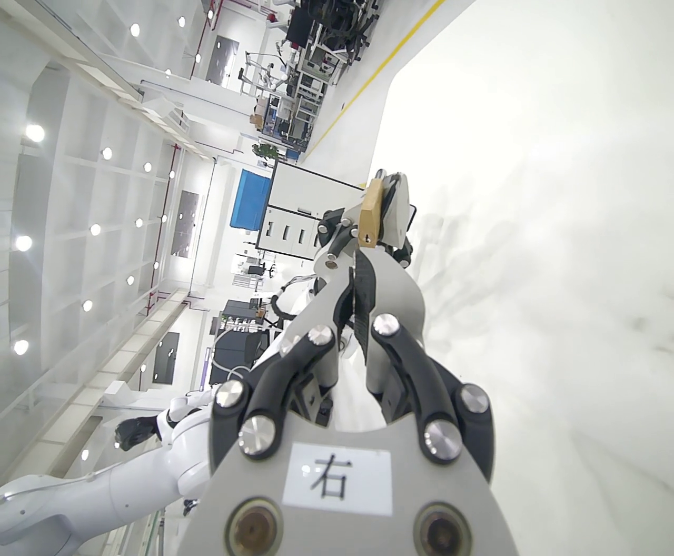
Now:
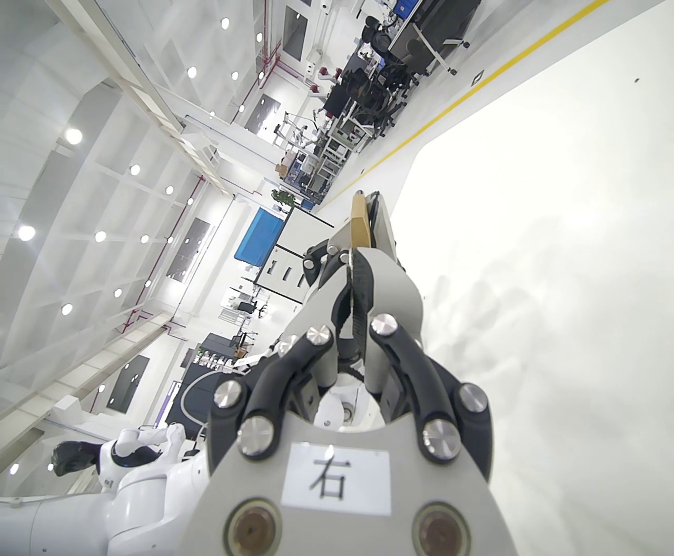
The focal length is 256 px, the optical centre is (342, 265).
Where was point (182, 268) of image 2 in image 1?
[184, 244]
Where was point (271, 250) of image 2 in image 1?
[265, 211]
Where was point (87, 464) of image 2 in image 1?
[149, 435]
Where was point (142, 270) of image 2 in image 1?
[146, 253]
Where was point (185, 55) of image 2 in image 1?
[122, 12]
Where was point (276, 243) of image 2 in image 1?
[268, 204]
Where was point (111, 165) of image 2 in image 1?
[82, 154]
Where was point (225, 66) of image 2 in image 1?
[168, 13]
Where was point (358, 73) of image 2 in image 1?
out of view
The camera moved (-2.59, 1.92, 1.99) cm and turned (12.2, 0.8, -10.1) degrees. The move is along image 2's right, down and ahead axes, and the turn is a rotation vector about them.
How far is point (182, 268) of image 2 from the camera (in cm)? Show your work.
Same point in image 1: (184, 244)
Lens distortion: small
With the camera's turn undone = (184, 244) rotated by (-12.2, -0.8, 10.1) degrees = (181, 271)
Shift in y = 271 − 268 = 3 px, too small to triangulate
Estimated depth ≈ 532.1 cm
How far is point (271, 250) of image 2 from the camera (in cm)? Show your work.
Same point in image 1: (265, 211)
Lens distortion: small
With the camera's turn undone = (265, 211) rotated by (-12.2, -0.8, 10.1) degrees = (269, 253)
Shift in y = 253 − 250 = 3 px, too small to triangulate
Estimated depth ≈ 175.1 cm
